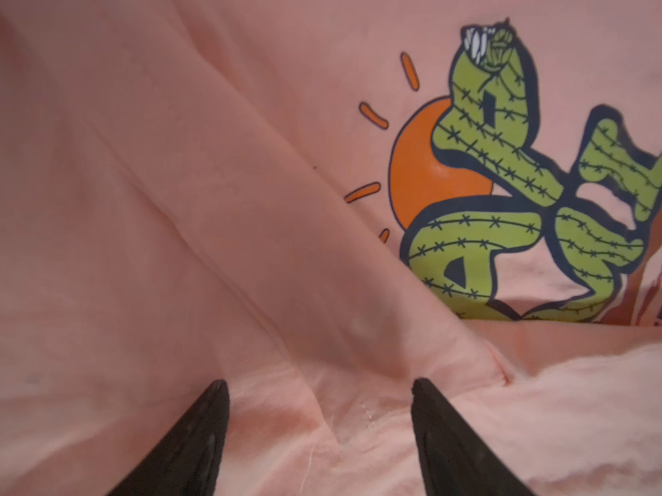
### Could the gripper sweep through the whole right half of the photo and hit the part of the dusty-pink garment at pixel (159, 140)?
no

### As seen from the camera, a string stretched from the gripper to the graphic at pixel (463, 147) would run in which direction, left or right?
right

